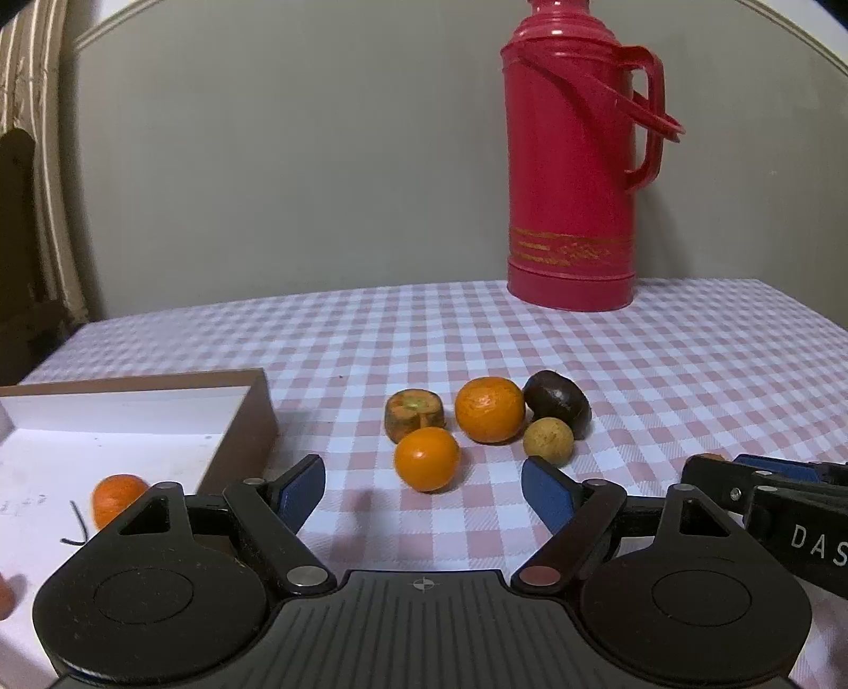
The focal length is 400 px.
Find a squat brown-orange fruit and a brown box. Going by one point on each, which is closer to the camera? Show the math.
Squat brown-orange fruit: at (414, 415), depth: about 20.8 cm
Brown box: at (241, 440), depth: about 17.4 cm
Compare the depths: 17.4 < 20.8
Answer: brown box
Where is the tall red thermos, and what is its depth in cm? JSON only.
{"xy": [572, 159], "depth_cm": 31.7}
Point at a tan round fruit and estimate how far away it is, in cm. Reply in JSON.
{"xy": [548, 441], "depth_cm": 17.9}
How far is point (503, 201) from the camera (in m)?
0.468
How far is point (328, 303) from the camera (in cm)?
44.1
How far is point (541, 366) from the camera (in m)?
0.286
